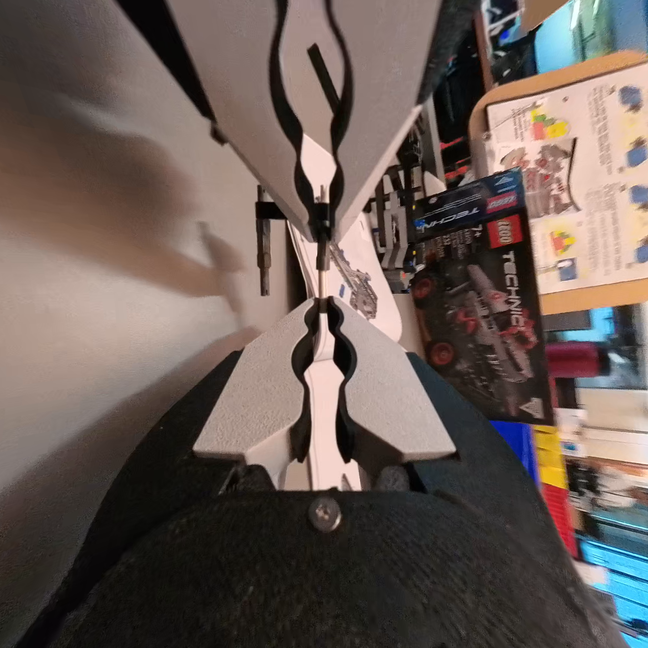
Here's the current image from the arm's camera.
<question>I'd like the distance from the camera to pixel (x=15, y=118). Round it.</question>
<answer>10 cm</answer>
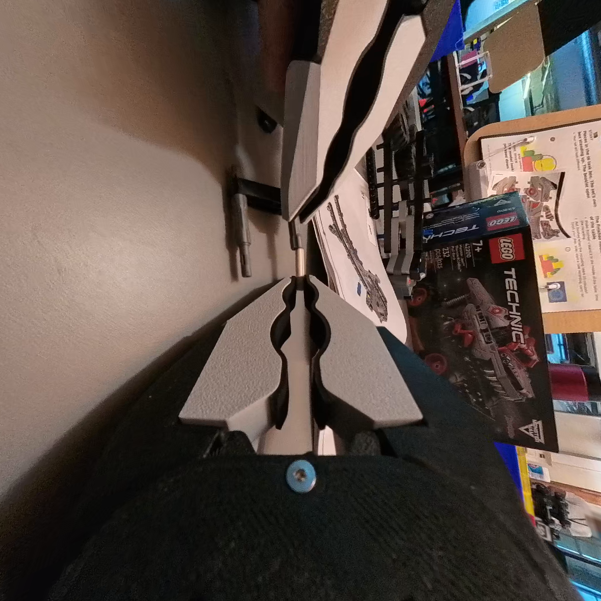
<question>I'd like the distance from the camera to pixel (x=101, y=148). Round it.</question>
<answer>9 cm</answer>
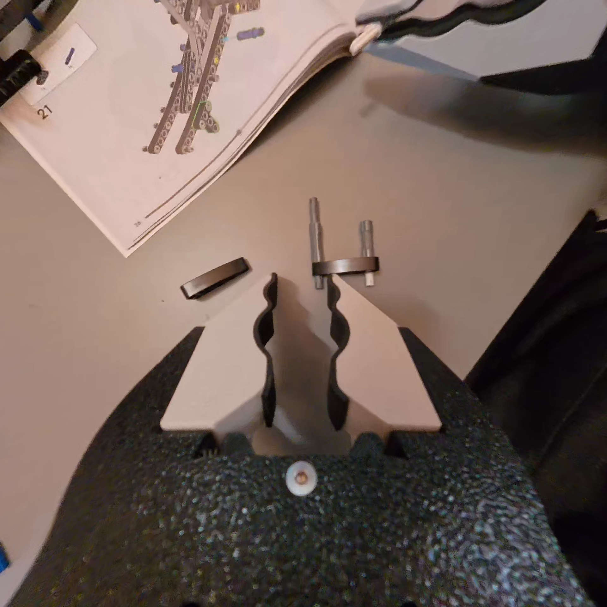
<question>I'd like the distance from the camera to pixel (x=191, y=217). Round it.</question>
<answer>16 cm</answer>
